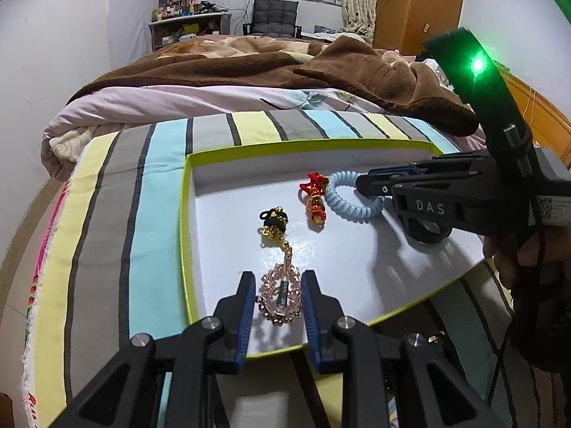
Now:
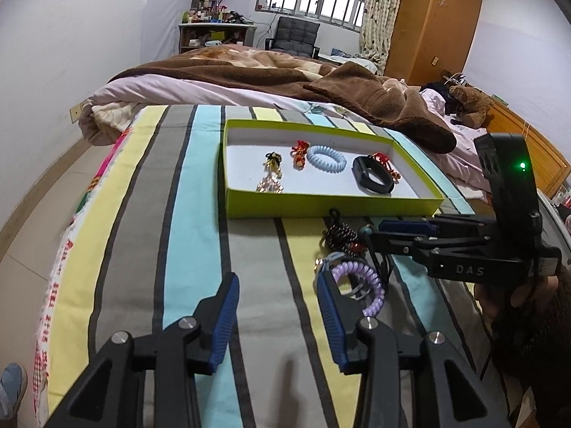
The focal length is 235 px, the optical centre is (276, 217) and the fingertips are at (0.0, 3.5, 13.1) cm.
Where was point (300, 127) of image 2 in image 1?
[309, 147]
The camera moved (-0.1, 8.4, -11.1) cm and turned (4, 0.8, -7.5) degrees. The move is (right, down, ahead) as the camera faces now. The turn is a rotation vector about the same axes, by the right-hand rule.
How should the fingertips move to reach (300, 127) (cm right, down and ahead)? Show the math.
In image 1: (309, 147)
Lens distortion: too large to triangulate
Depth by eye ≈ 31.7 cm
Right of the camera ≈ 3.4 cm
Down from the camera ≈ -12.8 cm
Offset = (right, down, depth) - fingertips = (3.4, -12.8, 31.7) - (0.0, 3.5, 13.1) = (3.4, -16.3, 18.6) cm
If I closed now, would that point be between the fingertips? no
